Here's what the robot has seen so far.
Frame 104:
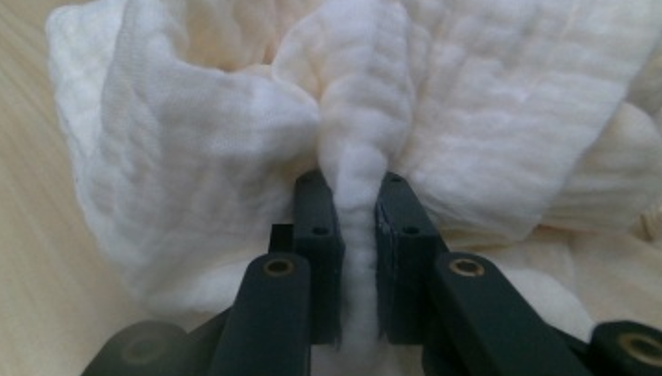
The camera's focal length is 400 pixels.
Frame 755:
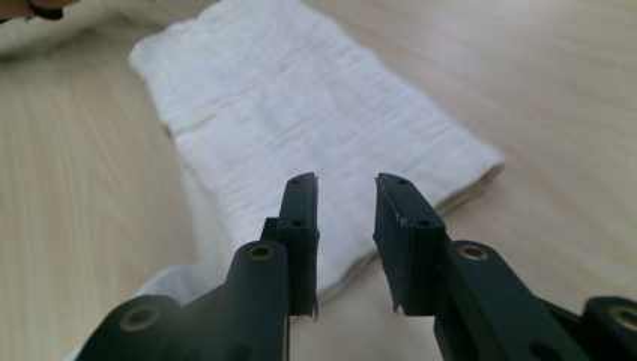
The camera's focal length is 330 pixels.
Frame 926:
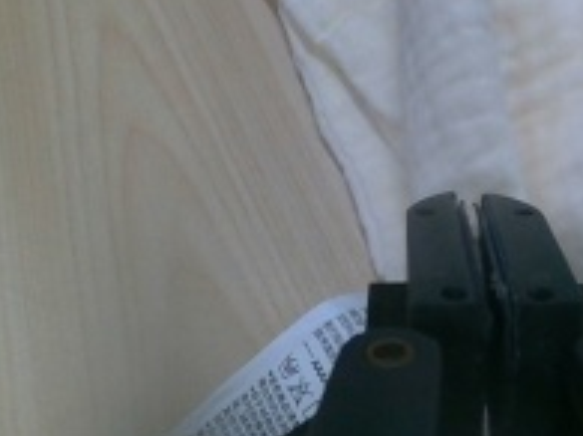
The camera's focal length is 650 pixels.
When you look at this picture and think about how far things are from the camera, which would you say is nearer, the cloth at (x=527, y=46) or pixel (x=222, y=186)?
the cloth at (x=527, y=46)

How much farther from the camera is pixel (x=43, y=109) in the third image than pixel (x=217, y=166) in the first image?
9.5 cm

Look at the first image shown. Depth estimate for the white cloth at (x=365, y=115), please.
9.5 cm

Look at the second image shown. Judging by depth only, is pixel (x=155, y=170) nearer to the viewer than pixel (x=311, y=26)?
yes

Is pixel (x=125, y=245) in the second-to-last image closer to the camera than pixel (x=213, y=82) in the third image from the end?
no

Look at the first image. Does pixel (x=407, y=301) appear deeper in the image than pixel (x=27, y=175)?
no

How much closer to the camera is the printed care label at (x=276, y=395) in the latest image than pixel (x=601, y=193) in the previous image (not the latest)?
3.9 cm

